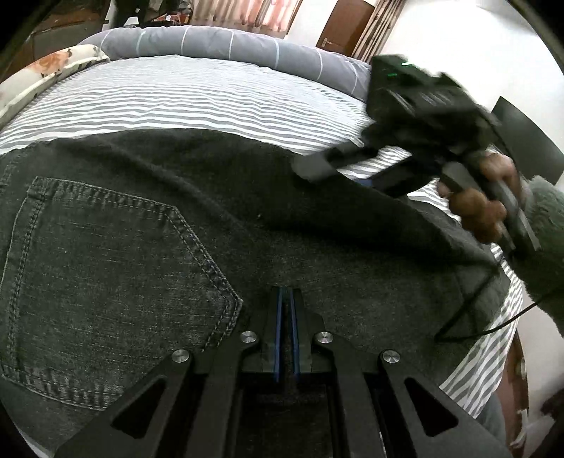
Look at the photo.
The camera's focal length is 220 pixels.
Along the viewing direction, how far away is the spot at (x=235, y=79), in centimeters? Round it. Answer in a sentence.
The spot at (x=235, y=79) lies at roughly 36 cm from the camera.
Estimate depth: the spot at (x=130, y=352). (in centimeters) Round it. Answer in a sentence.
The camera sees the spot at (x=130, y=352) at a depth of 7 cm.
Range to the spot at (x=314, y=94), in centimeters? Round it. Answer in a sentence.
The z-distance from the camera to the spot at (x=314, y=94) is 49 cm.
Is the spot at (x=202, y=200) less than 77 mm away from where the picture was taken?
No
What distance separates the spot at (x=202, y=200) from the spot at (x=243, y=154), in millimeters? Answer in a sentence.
A straight line from the spot at (x=202, y=200) to the spot at (x=243, y=154) would be 44 mm long.
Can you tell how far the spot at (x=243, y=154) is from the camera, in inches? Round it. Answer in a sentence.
In camera coordinates, the spot at (x=243, y=154) has a depth of 6 in.
